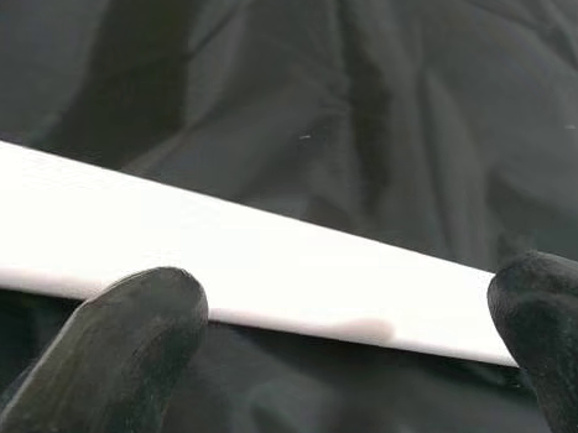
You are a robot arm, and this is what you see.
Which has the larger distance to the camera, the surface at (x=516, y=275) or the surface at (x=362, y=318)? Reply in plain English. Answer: Comparing the surface at (x=362, y=318) and the surface at (x=516, y=275), the more distant object is the surface at (x=362, y=318).
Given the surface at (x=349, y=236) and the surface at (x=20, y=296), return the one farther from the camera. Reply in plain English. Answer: When the surface at (x=349, y=236) and the surface at (x=20, y=296) are compared by camera distance, the farther is the surface at (x=349, y=236).
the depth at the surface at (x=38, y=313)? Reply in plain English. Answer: The depth of the surface at (x=38, y=313) is 0.119 metres.
